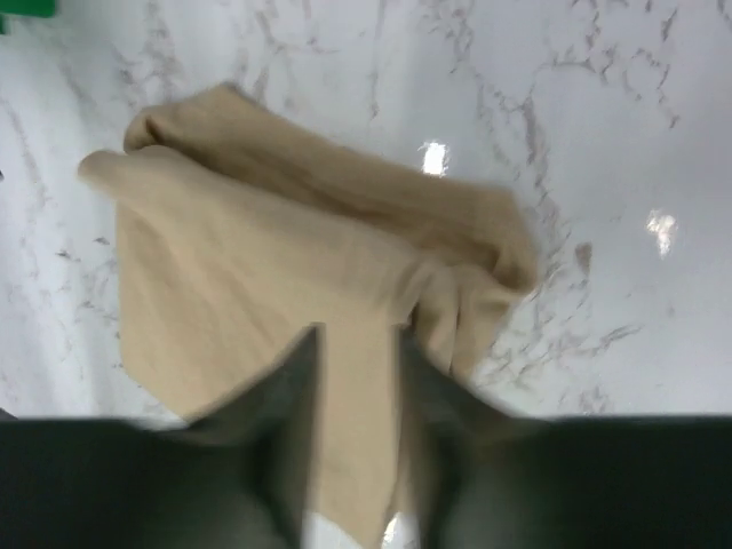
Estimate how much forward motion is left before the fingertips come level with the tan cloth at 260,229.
roughly 0.089 meters
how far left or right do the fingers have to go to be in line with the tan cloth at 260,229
left: 0.052 meters
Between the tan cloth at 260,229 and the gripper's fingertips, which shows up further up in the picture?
the tan cloth at 260,229
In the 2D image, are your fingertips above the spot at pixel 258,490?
yes
